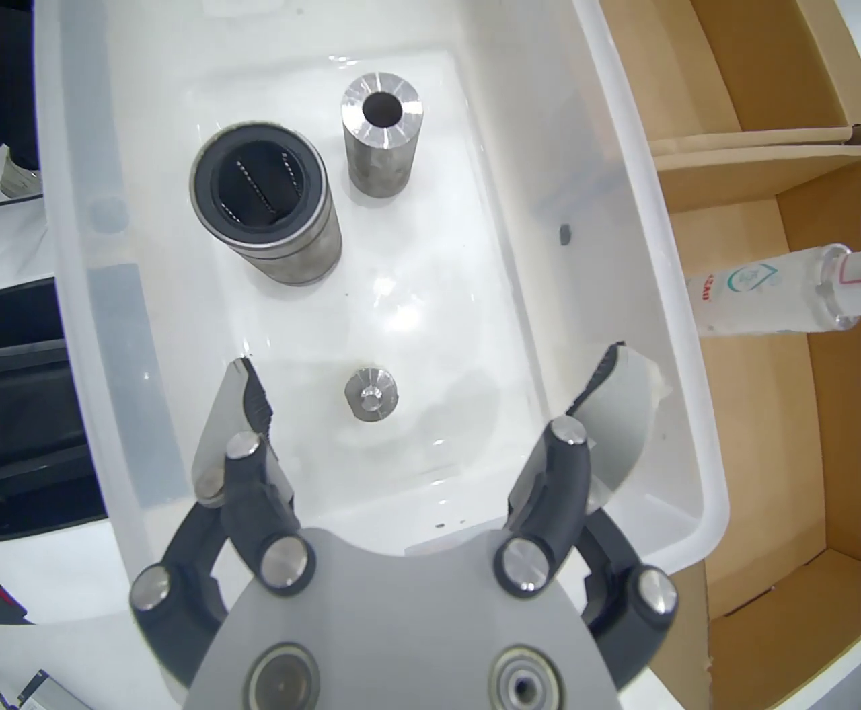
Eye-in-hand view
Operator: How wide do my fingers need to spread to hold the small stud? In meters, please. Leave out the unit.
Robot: 0.023
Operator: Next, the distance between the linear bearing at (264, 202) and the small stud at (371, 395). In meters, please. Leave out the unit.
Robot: 0.110
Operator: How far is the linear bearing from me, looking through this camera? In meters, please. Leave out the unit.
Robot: 0.159
